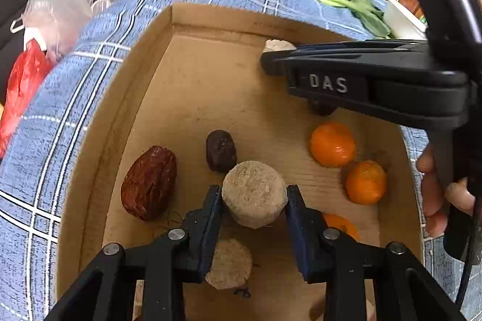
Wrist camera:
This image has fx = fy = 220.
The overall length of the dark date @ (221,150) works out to 0.027 m.
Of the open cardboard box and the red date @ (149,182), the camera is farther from the open cardboard box.
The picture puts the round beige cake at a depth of 0.101 m.
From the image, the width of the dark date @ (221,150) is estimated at 0.018 m.
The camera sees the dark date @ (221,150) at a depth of 0.130 m.
